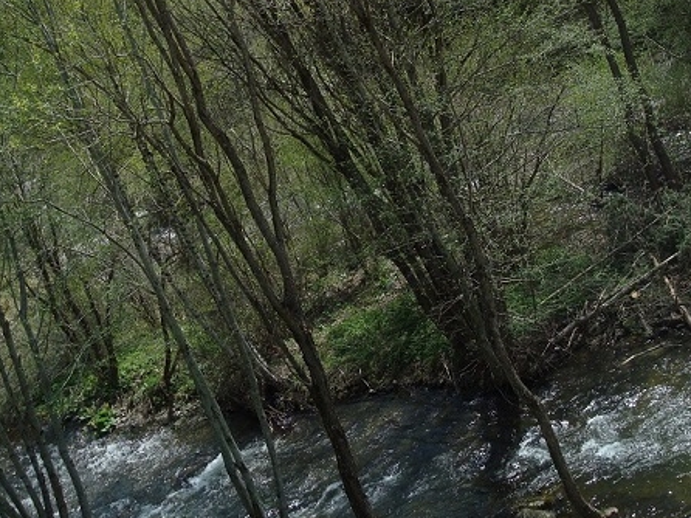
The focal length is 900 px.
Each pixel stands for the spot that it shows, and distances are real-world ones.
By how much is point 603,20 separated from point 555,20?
99.6 inches

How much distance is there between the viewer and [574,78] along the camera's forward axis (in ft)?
41.0

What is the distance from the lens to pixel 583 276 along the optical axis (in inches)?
492

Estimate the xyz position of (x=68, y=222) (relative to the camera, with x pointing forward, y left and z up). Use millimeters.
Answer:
(11624, 3561, 469)

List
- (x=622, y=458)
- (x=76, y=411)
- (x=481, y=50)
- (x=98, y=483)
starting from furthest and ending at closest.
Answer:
1. (x=76, y=411)
2. (x=98, y=483)
3. (x=481, y=50)
4. (x=622, y=458)

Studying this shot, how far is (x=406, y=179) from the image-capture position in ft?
33.9

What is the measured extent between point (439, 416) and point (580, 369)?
197 cm

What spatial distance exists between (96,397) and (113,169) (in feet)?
25.2

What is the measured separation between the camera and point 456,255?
10744mm

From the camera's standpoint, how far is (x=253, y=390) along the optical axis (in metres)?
9.69

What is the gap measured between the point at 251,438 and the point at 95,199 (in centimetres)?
448

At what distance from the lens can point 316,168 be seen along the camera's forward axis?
14.7 m

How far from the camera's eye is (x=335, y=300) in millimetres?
15857

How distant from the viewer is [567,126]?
488 inches

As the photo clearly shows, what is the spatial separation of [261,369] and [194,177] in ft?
10.8

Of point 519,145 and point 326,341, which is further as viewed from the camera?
point 326,341

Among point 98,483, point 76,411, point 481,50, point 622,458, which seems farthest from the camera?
point 76,411

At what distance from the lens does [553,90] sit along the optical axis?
12.1 metres

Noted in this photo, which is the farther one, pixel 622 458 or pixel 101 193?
pixel 101 193

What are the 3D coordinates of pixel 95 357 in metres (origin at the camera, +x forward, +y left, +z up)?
(15.82, 4.38, -1.72)

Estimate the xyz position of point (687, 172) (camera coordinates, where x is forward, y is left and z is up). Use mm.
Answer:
(14305, -5409, 1362)

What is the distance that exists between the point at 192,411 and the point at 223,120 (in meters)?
5.34

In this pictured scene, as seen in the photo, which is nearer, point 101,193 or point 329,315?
point 101,193
